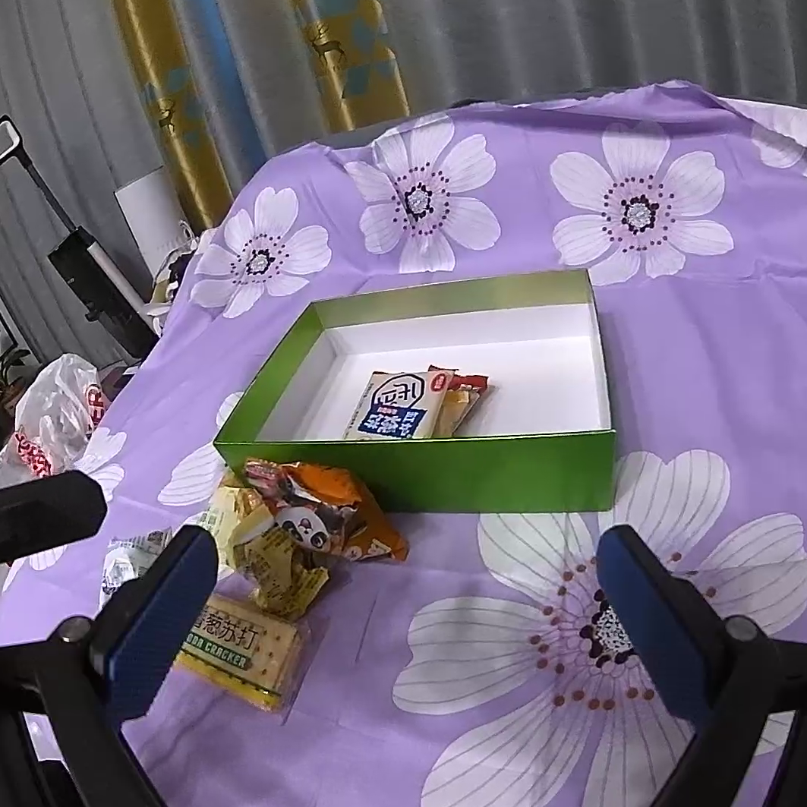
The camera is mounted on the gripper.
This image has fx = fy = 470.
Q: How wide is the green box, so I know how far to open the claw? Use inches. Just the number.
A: 11.4
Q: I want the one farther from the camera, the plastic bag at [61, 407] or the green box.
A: plastic bag
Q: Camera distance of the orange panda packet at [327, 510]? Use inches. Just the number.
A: 9.5
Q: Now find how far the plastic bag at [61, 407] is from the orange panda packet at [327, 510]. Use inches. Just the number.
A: 31.4
